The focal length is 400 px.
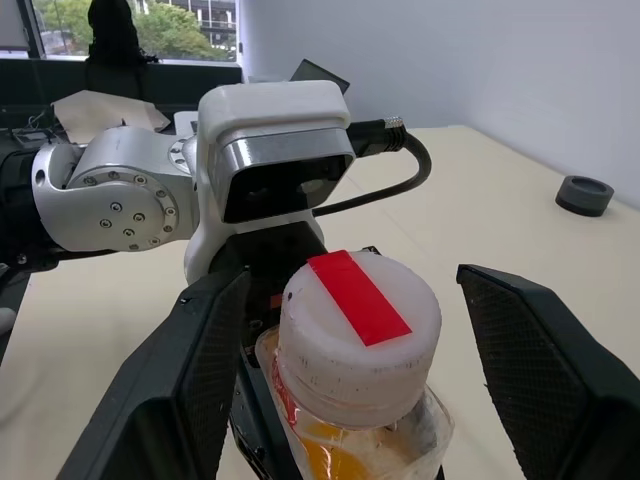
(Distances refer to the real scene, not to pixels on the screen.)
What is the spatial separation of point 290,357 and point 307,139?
60mm

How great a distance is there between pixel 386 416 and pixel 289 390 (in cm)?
2.3

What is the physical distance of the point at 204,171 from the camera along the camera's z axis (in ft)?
0.432

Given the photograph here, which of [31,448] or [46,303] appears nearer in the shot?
[31,448]

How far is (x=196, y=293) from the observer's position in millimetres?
79

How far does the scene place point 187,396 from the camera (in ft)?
0.199

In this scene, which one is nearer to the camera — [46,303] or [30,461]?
[30,461]

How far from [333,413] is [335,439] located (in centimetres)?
1.1

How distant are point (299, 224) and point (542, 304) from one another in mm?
101

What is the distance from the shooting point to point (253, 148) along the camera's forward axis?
10.7cm

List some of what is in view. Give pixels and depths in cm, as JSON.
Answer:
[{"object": "cap", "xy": [359, 325], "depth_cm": 8.5}]

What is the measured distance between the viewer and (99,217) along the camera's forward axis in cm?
19.4

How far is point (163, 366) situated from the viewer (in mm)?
63

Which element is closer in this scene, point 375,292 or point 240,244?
point 375,292

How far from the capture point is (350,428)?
0.289 feet

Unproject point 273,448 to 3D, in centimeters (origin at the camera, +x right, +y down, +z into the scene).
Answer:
(-1.1, 5.6, 10.6)

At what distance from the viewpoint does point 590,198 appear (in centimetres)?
51.6

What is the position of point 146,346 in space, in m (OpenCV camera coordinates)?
(-0.029, 0.018, 0.067)
